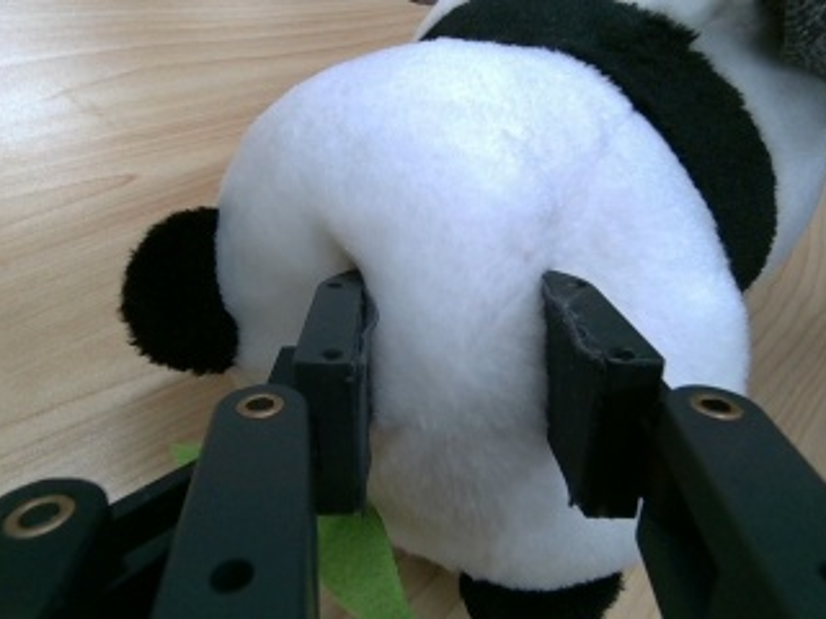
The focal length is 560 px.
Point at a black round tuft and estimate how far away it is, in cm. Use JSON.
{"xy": [176, 310], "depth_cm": 13.7}
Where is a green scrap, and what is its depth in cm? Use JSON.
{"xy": [357, 573], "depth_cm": 12.6}
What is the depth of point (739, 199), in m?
0.132
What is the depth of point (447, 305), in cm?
10.9
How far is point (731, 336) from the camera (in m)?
0.111
